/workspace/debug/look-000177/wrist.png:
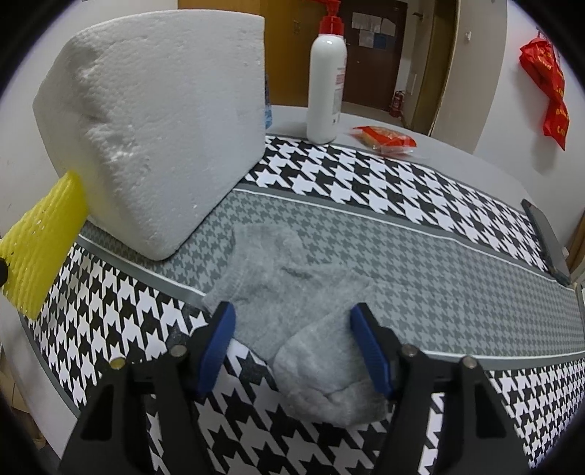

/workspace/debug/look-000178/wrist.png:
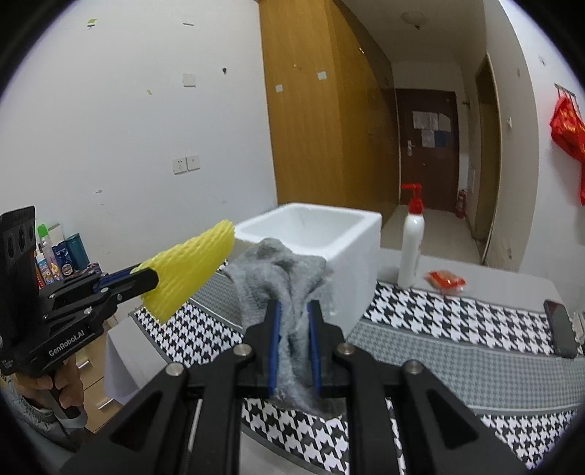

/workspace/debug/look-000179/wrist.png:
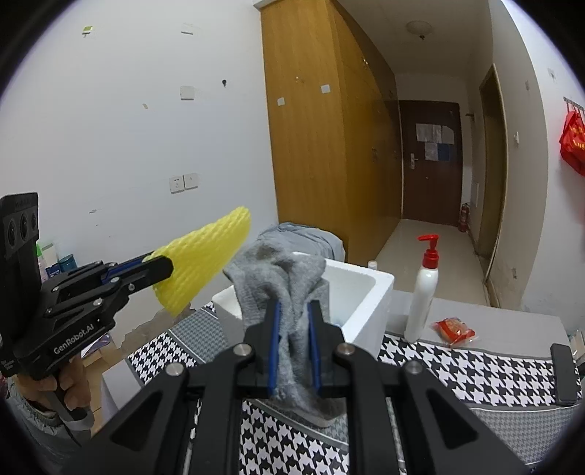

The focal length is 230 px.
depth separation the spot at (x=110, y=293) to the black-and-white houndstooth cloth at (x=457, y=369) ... 154 mm
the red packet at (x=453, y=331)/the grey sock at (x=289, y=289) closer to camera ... The grey sock
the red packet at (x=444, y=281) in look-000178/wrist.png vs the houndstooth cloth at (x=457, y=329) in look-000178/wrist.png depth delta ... 87 mm
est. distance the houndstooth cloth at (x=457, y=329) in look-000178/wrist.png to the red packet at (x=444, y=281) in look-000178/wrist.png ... 113 mm
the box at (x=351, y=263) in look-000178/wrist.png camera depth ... 257 mm
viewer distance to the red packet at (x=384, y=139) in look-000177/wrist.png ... 242 mm
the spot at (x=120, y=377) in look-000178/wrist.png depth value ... 280 mm
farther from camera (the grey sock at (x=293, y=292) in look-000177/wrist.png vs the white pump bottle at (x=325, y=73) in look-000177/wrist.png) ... The white pump bottle
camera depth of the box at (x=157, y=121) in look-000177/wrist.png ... 91 mm
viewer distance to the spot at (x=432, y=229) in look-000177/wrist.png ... 174 mm
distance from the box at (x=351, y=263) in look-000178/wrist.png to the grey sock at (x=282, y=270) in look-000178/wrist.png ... 144 mm
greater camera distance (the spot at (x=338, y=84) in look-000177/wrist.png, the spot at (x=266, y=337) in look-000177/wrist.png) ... The spot at (x=338, y=84) in look-000177/wrist.png
